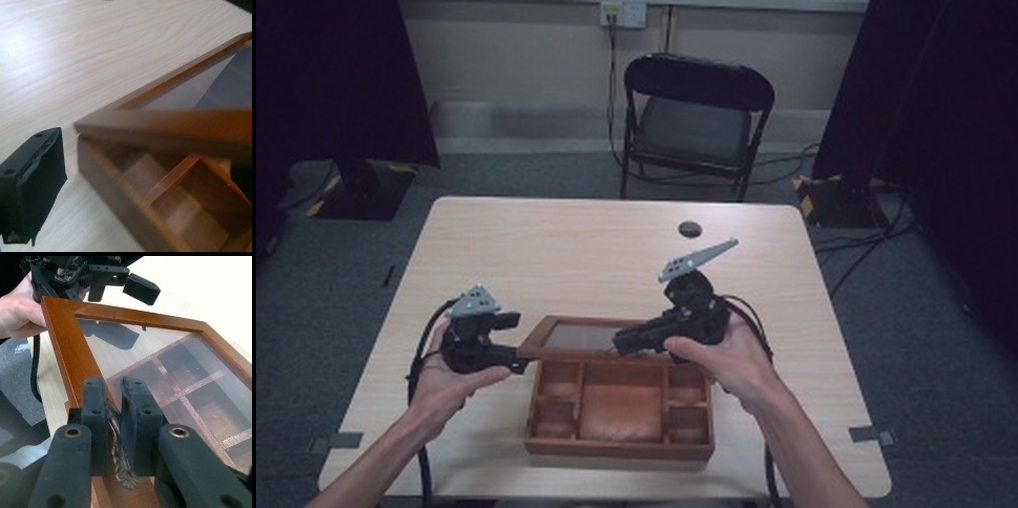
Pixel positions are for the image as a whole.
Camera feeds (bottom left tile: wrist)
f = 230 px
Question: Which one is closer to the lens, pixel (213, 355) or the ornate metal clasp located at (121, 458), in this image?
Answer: the ornate metal clasp located at (121, 458)

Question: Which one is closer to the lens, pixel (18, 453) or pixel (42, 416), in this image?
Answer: pixel (18, 453)

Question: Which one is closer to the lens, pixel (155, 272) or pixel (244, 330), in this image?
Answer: pixel (244, 330)

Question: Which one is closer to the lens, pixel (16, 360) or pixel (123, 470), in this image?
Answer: pixel (123, 470)

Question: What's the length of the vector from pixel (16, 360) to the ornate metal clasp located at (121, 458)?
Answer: approximately 175.4 cm

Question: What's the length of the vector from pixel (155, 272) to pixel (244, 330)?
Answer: approximately 22.1 cm

